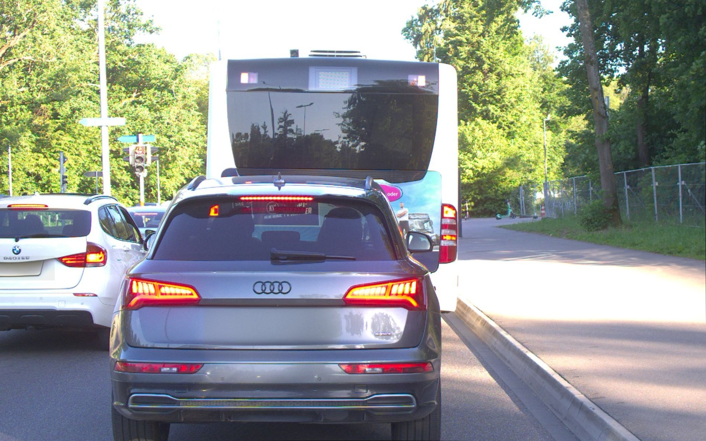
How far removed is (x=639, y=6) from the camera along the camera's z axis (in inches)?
1749

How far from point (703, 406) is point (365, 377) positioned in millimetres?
2611

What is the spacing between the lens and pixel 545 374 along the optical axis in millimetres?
10123

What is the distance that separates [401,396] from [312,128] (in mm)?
6065

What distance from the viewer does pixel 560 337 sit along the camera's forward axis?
476 inches

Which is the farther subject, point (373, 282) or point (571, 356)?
point (571, 356)

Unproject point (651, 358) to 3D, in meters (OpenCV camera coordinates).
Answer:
(2.48, 1.16, 10.39)

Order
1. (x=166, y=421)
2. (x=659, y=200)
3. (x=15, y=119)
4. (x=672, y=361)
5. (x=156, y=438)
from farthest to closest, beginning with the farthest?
(x=15, y=119), (x=659, y=200), (x=672, y=361), (x=156, y=438), (x=166, y=421)

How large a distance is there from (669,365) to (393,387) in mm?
4074

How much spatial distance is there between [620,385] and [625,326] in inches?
156

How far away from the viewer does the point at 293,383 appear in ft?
21.3

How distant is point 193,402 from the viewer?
648 cm

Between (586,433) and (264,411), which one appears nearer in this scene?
(264,411)

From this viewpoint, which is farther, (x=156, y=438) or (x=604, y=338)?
(x=604, y=338)

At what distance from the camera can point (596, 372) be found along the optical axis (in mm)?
9671

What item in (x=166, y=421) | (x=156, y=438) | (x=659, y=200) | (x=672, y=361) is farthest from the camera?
(x=659, y=200)

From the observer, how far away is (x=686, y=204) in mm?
40523

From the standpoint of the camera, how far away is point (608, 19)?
4814 cm

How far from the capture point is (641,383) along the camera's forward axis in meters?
9.07

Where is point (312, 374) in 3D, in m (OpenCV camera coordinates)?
(-0.20, 0.81, 6.51)

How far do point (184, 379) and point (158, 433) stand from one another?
33 centimetres

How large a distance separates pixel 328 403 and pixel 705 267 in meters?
16.2

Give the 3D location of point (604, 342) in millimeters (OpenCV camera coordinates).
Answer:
(2342, 1159, 11635)
